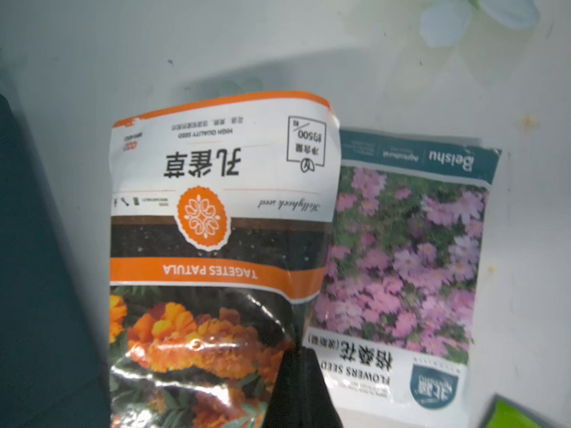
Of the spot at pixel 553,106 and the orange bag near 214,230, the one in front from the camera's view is the orange bag near 214,230.
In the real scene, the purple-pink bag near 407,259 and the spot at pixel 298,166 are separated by 4 inches, point to point.
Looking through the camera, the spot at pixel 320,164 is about 4 inches away.
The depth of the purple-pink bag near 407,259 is 6 inches.
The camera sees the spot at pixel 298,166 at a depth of 4 inches.
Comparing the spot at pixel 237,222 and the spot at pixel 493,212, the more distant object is the spot at pixel 493,212.
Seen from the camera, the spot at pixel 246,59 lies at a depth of 7 inches.
